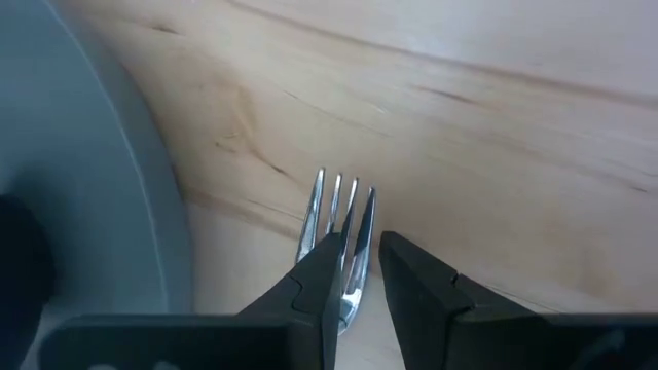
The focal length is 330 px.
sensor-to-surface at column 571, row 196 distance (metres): 0.092
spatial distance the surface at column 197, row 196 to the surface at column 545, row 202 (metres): 0.125
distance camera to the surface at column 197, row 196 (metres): 0.140
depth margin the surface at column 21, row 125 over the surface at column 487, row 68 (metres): 0.063
